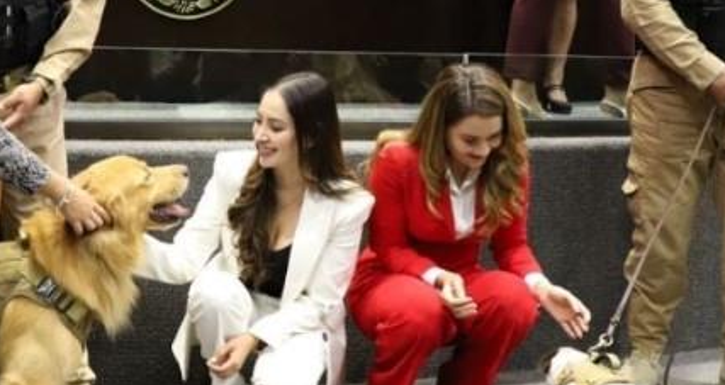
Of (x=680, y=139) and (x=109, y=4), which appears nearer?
(x=680, y=139)

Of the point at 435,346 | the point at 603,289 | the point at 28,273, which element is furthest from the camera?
the point at 603,289

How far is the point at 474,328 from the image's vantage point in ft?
10.6

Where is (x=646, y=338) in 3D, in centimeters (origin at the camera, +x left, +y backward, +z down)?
(-93, -375, 48)

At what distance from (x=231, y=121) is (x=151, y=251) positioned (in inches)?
29.2

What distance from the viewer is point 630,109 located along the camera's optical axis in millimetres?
3709

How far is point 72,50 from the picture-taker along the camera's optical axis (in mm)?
2877

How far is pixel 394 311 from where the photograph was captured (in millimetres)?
3140

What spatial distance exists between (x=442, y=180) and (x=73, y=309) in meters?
1.14

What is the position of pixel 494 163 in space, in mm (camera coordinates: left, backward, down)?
(-384, -3224, -86)

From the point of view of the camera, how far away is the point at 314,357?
3072mm

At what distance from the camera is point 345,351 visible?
339 cm

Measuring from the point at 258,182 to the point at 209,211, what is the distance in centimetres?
18

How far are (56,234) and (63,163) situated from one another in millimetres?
504

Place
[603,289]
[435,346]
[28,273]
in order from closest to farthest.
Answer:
[28,273]
[435,346]
[603,289]

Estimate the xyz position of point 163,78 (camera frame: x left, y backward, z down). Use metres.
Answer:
(0.66, -3.56, -0.38)

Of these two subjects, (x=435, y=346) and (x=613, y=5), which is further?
(x=613, y=5)

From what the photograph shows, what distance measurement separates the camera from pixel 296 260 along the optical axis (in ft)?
10.1

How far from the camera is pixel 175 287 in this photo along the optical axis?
11.4 ft

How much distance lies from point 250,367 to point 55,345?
75 centimetres

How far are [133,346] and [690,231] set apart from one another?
1854 millimetres

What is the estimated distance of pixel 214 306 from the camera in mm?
3019

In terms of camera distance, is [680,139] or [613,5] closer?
[680,139]
